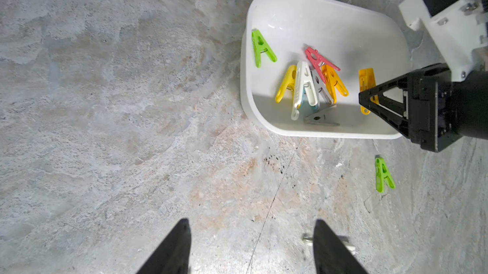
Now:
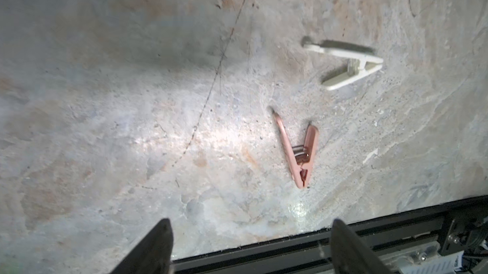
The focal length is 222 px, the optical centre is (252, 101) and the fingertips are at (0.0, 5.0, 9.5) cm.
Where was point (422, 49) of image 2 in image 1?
[380, 233]
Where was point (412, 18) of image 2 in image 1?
[368, 214]
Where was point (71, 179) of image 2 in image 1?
out of view
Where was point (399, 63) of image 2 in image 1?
[367, 245]
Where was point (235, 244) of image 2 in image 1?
out of view
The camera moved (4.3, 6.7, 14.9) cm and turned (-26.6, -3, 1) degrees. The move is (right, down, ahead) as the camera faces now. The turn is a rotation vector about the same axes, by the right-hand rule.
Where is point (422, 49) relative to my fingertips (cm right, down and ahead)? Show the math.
Match in image 1: (380, 233)
Lens distortion: small, but non-square pixels can throw off triangulation
Estimated depth ≈ 22.7 cm
Right of the camera ≈ 17.5 cm
Down from the camera ≈ -5.0 cm
From the fingertips = (right, down, depth) − fingertips = (17.5, -5.0, 22.7) − (0.0, 5.0, 9.5) = (17.5, -10.0, 13.2) cm
Between the fingers? no
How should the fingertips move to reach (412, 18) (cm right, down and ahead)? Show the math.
Match in image 1: (368, 214)
Lens distortion: small, but non-square pixels can throw off triangulation
Estimated depth ≈ 21.4 cm
Right of the camera ≈ 15.5 cm
Down from the camera ≈ -7.5 cm
From the fingertips = (right, down, depth) − fingertips = (15.5, -7.5, 21.4) − (0.0, 5.0, 9.5) = (15.5, -12.5, 11.9) cm
Between the fingers? no
